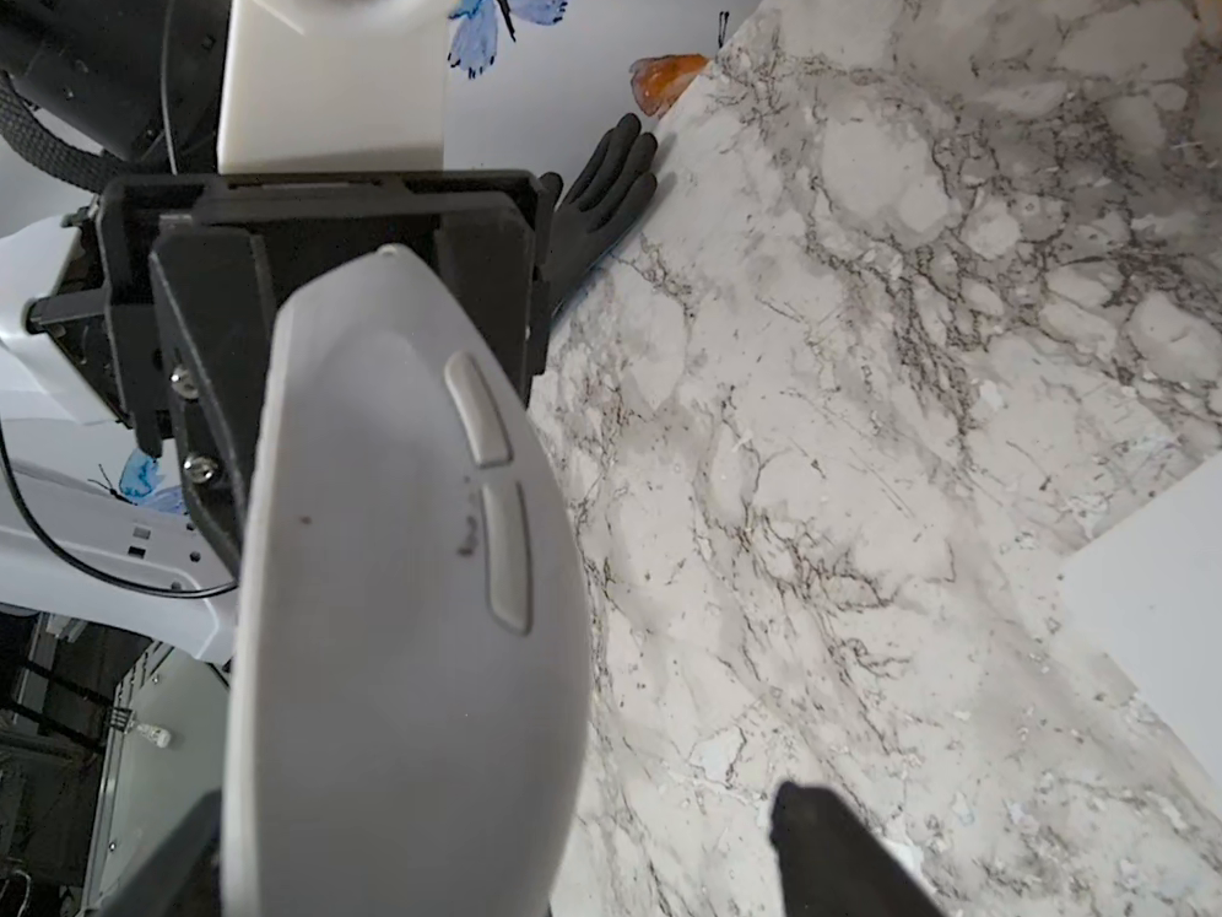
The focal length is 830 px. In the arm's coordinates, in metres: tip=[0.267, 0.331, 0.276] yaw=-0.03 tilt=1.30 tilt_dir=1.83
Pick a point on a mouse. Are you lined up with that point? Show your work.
Mouse: pixel (405, 663)
Going straight down, the gripper lands at: (536, 852)
Gap right in the picture ≈ 0.010 m (as if seen from straight overhead; perspective puts the point's pixel left of the landing spot)
Gap up in the picture ≈ 0.009 m
Picture right, in the arm's axes = (cos(yaw), sin(yaw)) = (cos(-0.03), sin(-0.03)) = (1.000, -0.030)
Picture up, in the arm's axes = (-sin(yaw), cos(yaw)) = (0.030, 1.000)
Move = gap right * picture right + gap up * picture up = 0.010 * (1.000, -0.030) + 0.009 * (0.030, 1.000) = (0.010, 0.009) m
Target = tip + move = (0.267, 0.331) + (0.010, 0.009) = (0.277, 0.340) m
Distance to move = sqrt(0.010^2 + 0.009^2) = 0.013 m
Lined up (within 0.02 m)? 0.013 < 0.02, so yes
